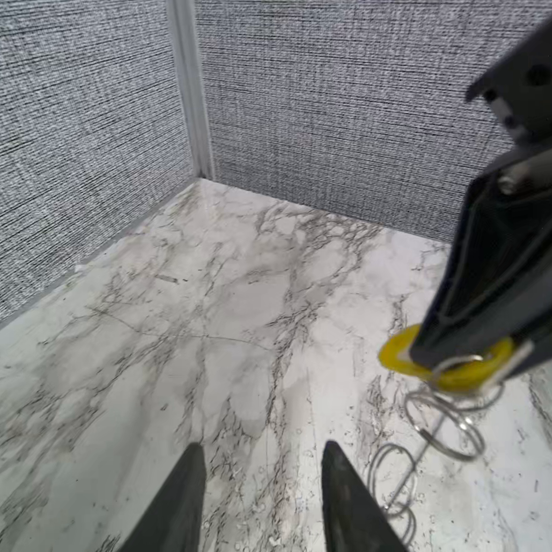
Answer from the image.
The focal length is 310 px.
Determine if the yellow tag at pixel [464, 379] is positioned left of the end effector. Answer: no
